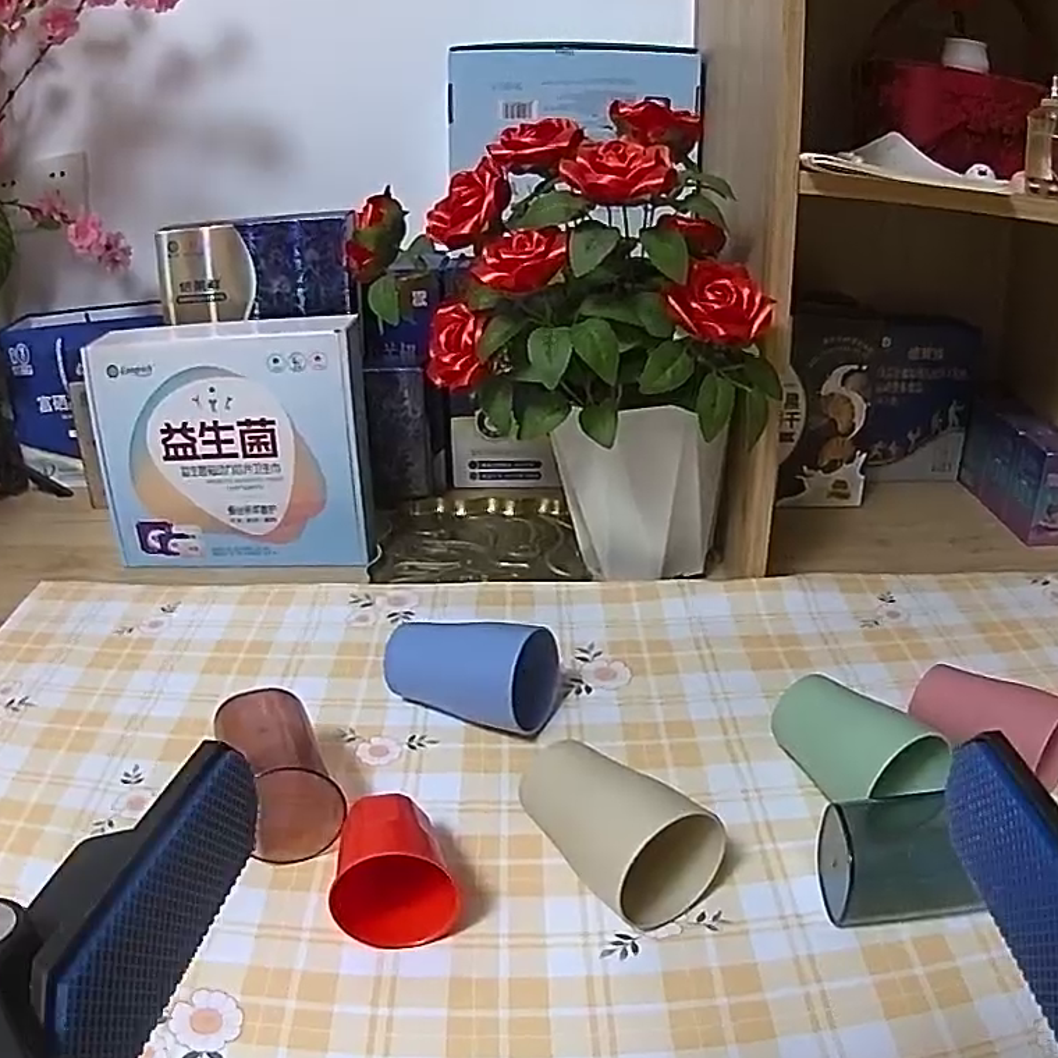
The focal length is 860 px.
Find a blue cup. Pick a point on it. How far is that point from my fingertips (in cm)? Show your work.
Where the fingertips would meet: pixel (596, 719), depth: about 13.1 cm
Blue cup: pixel (472, 673), depth: about 52.7 cm
Ahead = object depth - fingertip depth = 52.7 - 13.1 = 39.6 cm
Right of the fingertips: about -7.8 cm
Down from the fingertips: about 7.6 cm
Distance = sqrt(ahead^2 + right^2 + down^2) = sqrt(39.6^2 + (-7.8)^2 + 7.6^2) = 41.1 cm
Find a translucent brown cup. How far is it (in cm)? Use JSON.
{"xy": [280, 773], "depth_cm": 41.4}
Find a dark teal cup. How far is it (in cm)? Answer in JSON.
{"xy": [890, 861], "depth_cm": 37.7}
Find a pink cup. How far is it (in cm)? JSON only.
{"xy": [997, 710], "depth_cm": 47.8}
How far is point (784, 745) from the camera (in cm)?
52.0
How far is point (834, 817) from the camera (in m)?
0.405
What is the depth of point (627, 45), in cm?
81.4
